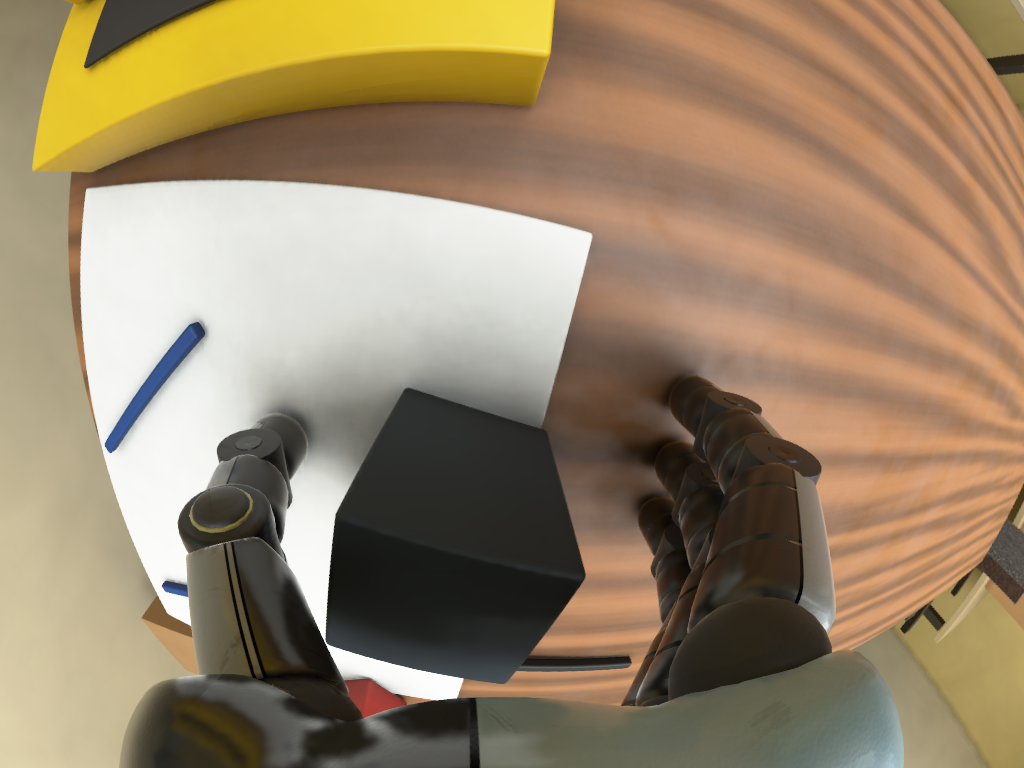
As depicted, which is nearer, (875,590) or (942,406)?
(942,406)

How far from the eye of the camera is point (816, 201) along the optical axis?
0.13 meters

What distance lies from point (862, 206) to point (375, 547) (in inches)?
9.93

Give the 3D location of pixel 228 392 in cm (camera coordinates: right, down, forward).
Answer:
(-12.9, 0.4, 14.7)

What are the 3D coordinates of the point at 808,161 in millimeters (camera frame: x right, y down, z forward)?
(137, -103, 124)

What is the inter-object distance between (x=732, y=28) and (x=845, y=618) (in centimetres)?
52.2

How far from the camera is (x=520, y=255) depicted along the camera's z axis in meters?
0.14

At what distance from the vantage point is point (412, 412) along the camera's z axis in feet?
0.43

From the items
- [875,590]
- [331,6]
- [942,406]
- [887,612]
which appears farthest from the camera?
[887,612]

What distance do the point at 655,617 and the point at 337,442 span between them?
22.0 centimetres

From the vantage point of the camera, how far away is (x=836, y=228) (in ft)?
0.44

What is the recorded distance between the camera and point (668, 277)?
143 mm

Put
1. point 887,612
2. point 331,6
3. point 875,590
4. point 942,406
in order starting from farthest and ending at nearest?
point 887,612 > point 875,590 > point 942,406 > point 331,6

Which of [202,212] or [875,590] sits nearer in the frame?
[202,212]

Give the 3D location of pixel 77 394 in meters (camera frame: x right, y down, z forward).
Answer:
(-0.950, 0.023, 0.478)

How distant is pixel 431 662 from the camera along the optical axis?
0.313ft

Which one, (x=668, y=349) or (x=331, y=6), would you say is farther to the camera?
(x=668, y=349)

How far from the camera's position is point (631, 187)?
0.13 m

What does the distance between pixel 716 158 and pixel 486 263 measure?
10.4cm

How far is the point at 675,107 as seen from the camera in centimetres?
11.9

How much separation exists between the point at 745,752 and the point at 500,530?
7.5 centimetres

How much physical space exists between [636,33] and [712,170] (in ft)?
0.21

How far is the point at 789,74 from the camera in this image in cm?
10.9
